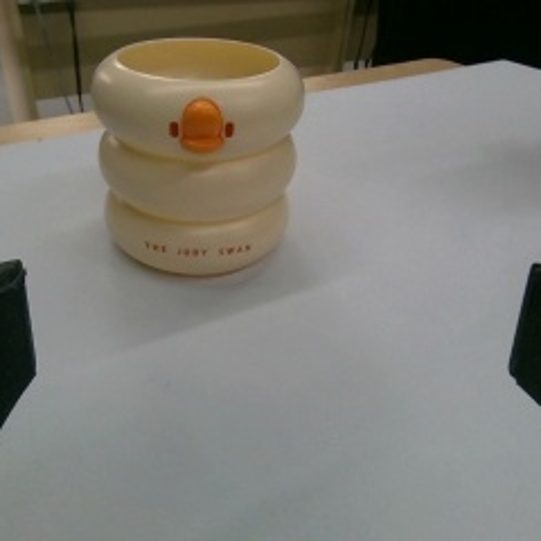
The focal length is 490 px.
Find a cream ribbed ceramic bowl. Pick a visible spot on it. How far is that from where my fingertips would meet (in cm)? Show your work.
Where the fingertips would meet: at (264, 279), depth ≈ 11.2 cm
Cream ribbed ceramic bowl: at (194, 95), depth ≈ 20.1 cm
Ahead = object depth − fingertip depth = 20.1 − 11.2 = 8.9 cm
Right of the fingertips ≈ -2.1 cm
Down from the fingertips ≈ -7.4 cm
Total distance = √(ahead² + right² + down²) = √(8.9² + (-2.1)² + (-7.4)²) = 11.8 cm
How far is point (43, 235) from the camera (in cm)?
28.7
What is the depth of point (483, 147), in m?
0.407
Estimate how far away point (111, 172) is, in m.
0.238
